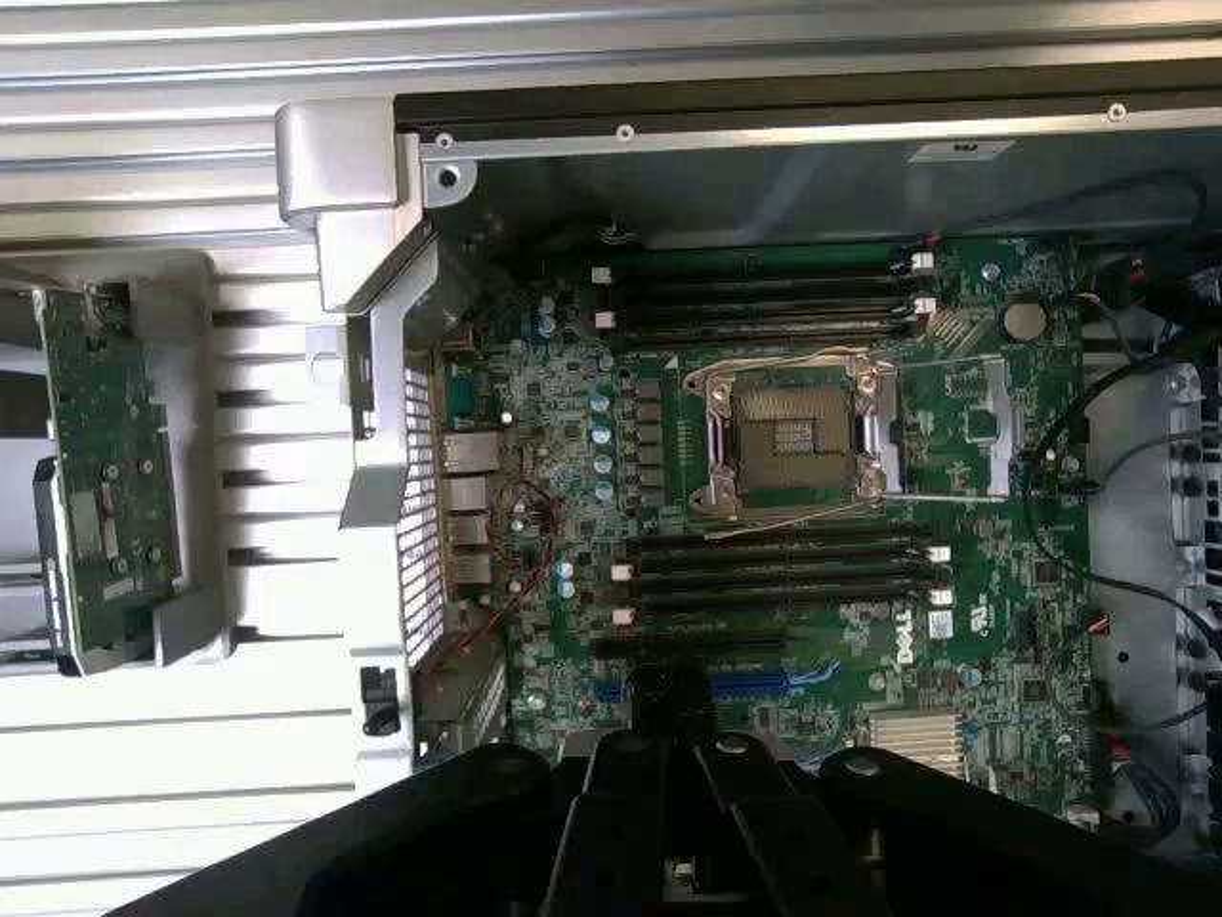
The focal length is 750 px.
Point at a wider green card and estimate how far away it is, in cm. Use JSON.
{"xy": [105, 459], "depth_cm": 31.6}
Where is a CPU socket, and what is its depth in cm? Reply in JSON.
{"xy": [793, 438], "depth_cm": 35.7}
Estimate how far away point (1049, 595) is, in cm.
36.1
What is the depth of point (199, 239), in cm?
37.3
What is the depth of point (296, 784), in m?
0.379
